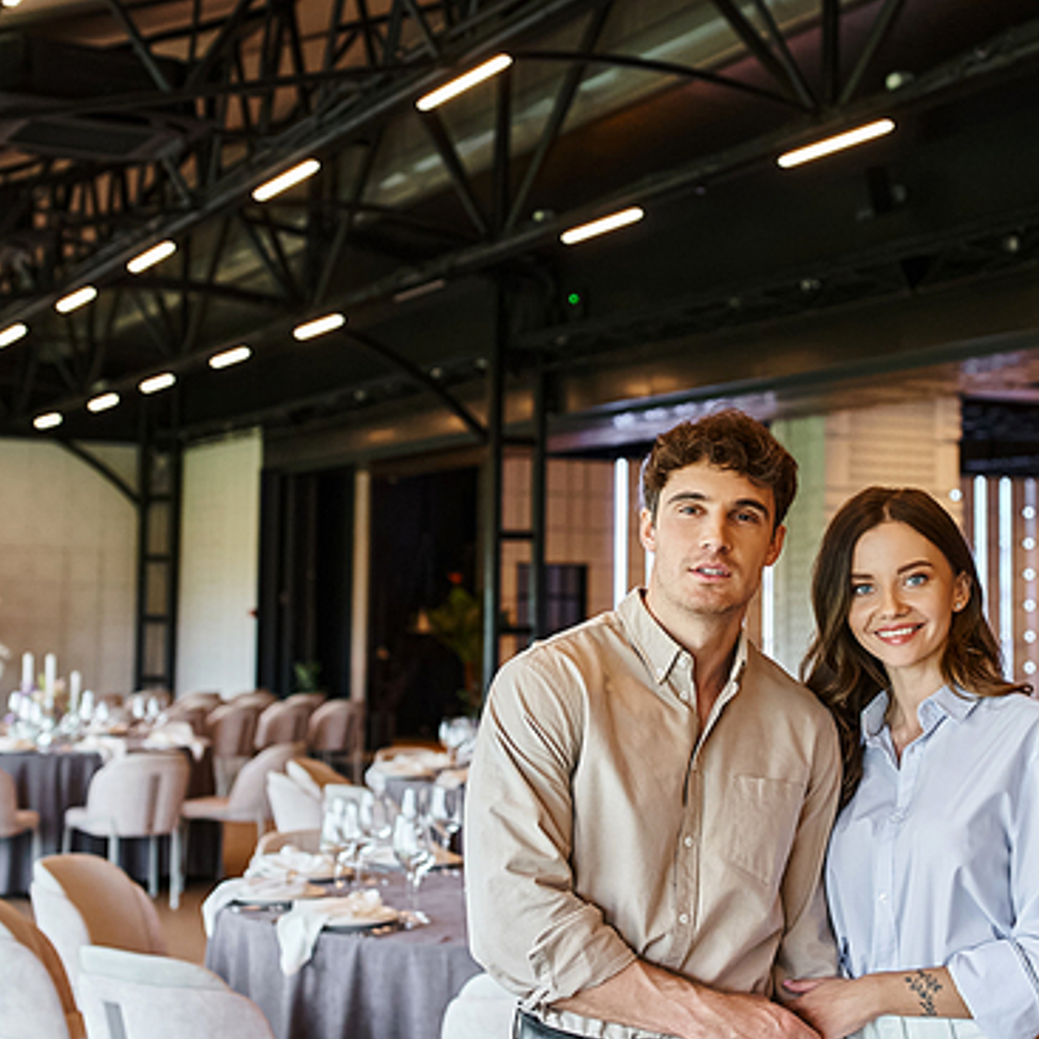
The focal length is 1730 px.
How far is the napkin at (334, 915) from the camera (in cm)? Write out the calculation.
Edges: (281, 969), (396, 909)
True size ≈ 37.3 cm
Apparent size = √((396 - 281)² + (969 - 909)²) = 130 px
Depth = focal length × true size / apparent size = 1730 × 37.3 / 130 = 496.4 cm
